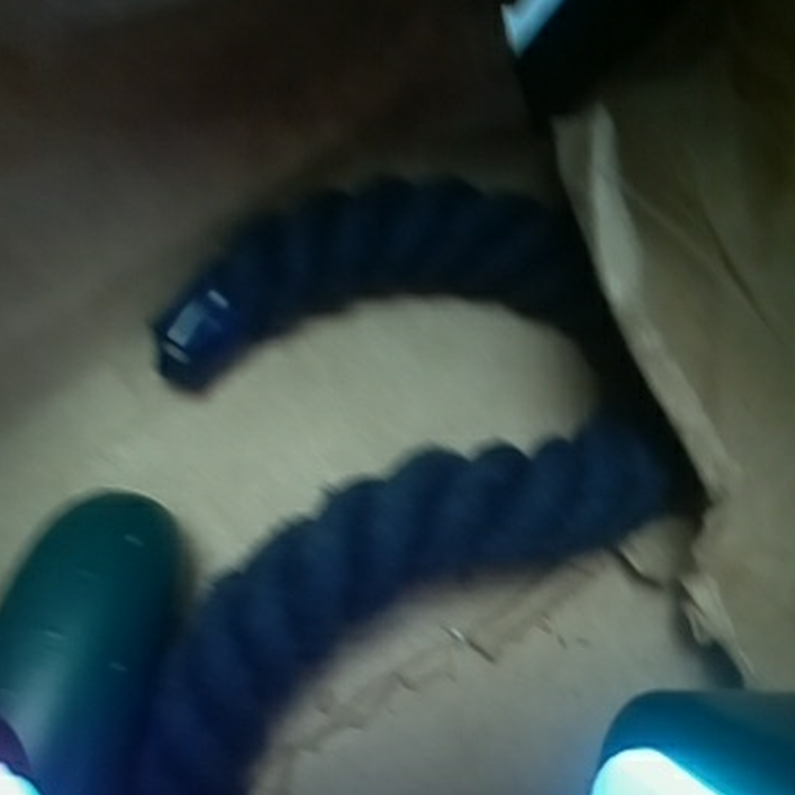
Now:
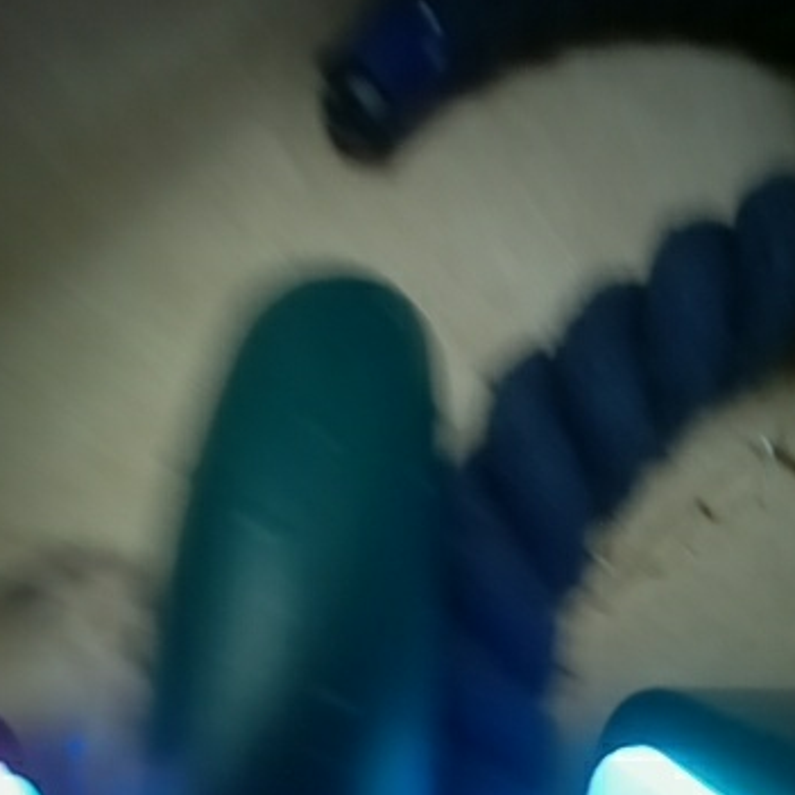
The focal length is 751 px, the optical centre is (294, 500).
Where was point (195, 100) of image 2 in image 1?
[57, 348]
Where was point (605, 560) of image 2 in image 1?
[316, 709]
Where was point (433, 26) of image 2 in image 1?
[229, 305]
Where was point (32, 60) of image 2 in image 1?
out of view
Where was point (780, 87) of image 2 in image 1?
[533, 335]
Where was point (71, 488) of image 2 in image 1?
out of view
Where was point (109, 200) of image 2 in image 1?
out of view
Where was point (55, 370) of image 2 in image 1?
out of view
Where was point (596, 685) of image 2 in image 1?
out of view
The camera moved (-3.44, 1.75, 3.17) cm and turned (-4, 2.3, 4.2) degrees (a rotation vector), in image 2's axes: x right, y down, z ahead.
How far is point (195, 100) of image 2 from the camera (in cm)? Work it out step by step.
Match in image 1: (57, 348)
Lens distortion: too large to triangulate
Depth ≈ 8.8 cm
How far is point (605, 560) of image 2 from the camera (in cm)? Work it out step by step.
Match in image 1: (316, 709)
Lens distortion: small
Without the rotation = (316, 709) rotated by (4, -2.3, -4.2) degrees = (299, 652)
Parallax in x = 299 - 605 = -306 px
Pixels from centre = 299 - 294 = 5 px
Depth = (focal length × move right - pixels from centre × move ahead) / parallax = (751 × (-3.44) - 5 × 3.17) / (-306) = (-2583.44 - 15.85) / (-306) = -2599.29 / (-306) = 8.5 cm
